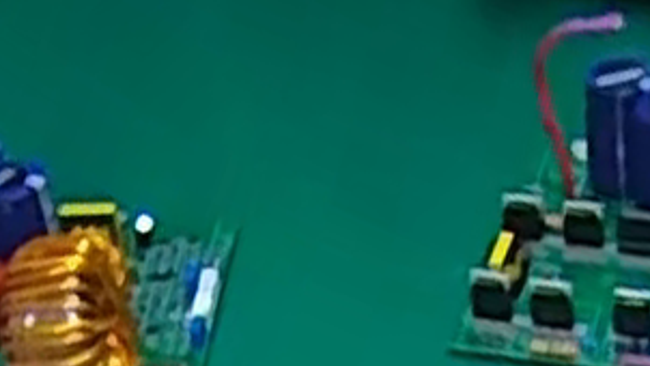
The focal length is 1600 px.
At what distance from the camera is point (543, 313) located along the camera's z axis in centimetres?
58.4

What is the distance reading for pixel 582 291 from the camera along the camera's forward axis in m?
0.60

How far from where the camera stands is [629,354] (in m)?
0.57

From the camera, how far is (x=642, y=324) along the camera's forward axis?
0.56 metres

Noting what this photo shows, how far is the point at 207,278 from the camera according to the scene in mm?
633

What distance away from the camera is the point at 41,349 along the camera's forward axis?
1.798 feet

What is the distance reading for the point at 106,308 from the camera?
22.18 inches
